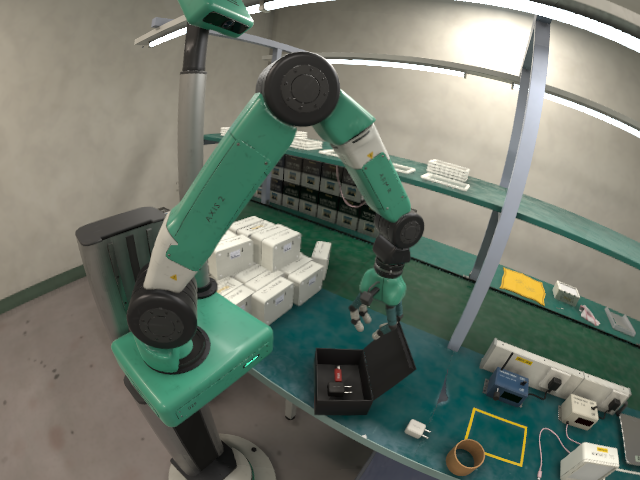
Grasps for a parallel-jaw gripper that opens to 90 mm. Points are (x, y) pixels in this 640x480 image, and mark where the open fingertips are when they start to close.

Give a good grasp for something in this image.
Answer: [[408, 418], [417, 443]]

